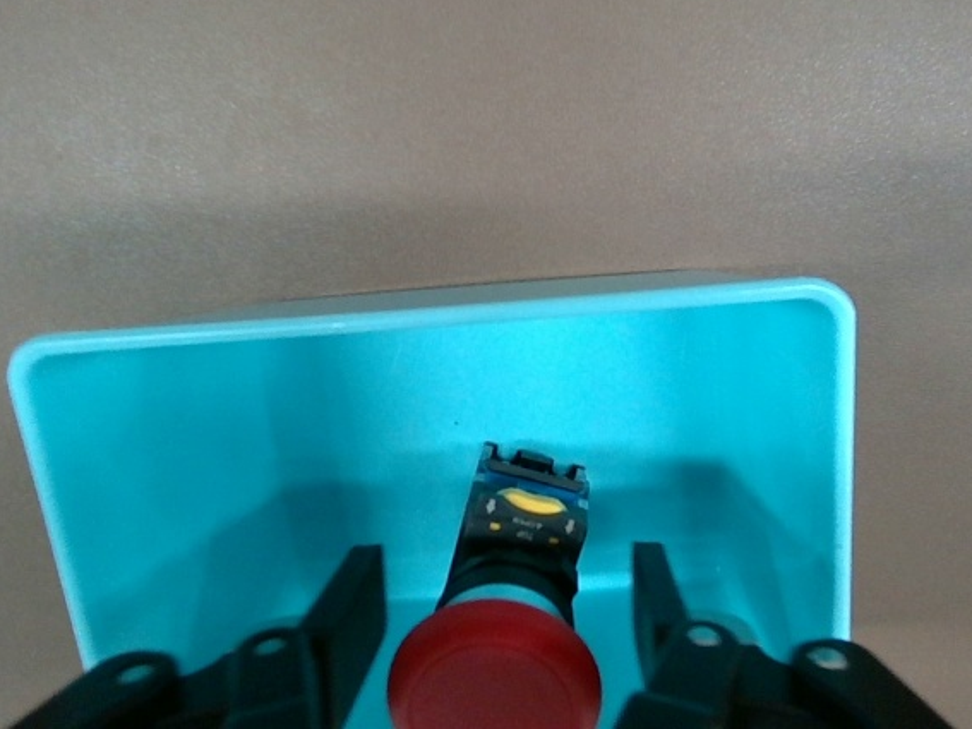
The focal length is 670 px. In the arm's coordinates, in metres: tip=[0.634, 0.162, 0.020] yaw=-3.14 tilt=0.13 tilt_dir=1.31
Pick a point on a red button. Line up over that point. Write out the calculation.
Red button: at (494, 676)
Where the gripper would land: (518, 519)
Offset right in the image ≈ 0.003 m
Offset up in the image ≈ 0.015 m (as if seen from straight overhead; perspective puts the point's pixel below the landing spot)
Image right, in the arm's axes = (cos(yaw), sin(yaw)) = (cos(-3.14), sin(-3.14)) = (-1.000, -0.002)
Image up, in the arm's axes = (-sin(yaw), cos(yaw)) = (0.002, -1.000)
Move = offset right × image right + offset up × image up = 0.003 × (-1.000, -0.002) + 0.015 × (0.002, -1.000) = (-0.003, -0.015) m
Target = tip + move = (0.634, 0.162) + (-0.003, -0.015) = (0.631, 0.147) m
Length of the move = √((-0.003)² + (-0.015)²) = 0.015 m
Lined up to begin with (within 0.02 m)? 0.015 < 0.02, so yes
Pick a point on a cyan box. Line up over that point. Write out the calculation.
Cyan box: at (203, 421)
Where the gripper would land: (518, 519)
Offset right in the image ≈ -0.072 m
Offset up in the image ≈ 0.041 m
Image right, in the arm's axes = (cos(yaw), sin(yaw)) = (cos(-3.14), sin(-3.14)) = (-1.000, -0.002)
Image up, in the arm's axes = (-sin(yaw), cos(yaw)) = (0.002, -1.000)
Move = offset right × image right + offset up × image up = -0.072 × (-1.000, -0.002) + 0.041 × (0.002, -1.000) = (0.072, -0.041) m
Target = tip + move = (0.634, 0.162) + (0.072, -0.041) = (0.706, 0.121) m
Length of the move = √(0.072² + (-0.041)²) = 0.083 m
Lined up to begin with (within 0.02 m)? 0.083 ≥ 0.02, so no
